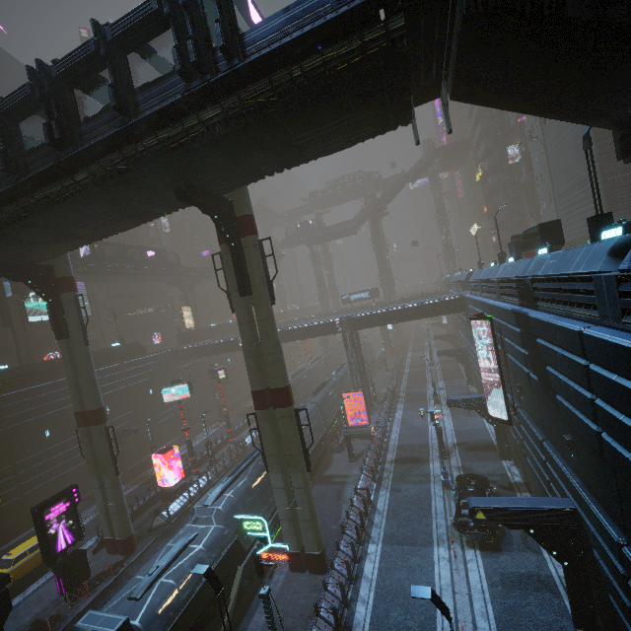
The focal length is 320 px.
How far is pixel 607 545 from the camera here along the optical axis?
937 centimetres

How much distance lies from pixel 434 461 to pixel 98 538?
25951 mm

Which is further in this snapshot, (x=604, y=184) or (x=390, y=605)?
(x=604, y=184)

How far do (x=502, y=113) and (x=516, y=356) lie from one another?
45707 millimetres

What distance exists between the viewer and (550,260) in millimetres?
11641

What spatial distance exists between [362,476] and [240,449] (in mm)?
15837

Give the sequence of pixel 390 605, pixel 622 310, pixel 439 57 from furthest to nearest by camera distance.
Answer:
pixel 390 605, pixel 439 57, pixel 622 310

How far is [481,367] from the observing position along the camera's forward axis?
29.4 m

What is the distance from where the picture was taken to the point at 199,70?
9.43m

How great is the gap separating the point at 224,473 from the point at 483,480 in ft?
73.6

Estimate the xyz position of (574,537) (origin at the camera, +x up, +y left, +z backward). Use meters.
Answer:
(-8.05, -9.38, -11.43)

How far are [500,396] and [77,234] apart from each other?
28.2m

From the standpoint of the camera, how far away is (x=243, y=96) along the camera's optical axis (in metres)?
9.55

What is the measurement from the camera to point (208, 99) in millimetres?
9836

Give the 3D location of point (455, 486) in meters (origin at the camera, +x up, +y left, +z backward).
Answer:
(-11.24, -9.17, -20.73)

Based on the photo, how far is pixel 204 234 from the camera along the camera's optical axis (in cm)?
7462

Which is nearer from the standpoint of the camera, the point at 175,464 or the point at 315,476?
the point at 315,476

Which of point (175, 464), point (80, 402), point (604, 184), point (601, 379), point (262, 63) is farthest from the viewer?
point (175, 464)

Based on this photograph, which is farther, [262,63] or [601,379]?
[262,63]

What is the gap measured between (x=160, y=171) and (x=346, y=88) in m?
7.40

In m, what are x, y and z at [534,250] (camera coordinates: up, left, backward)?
(4.47, -15.19, -21.84)

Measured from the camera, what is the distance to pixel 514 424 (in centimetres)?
1959

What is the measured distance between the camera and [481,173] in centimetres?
5472
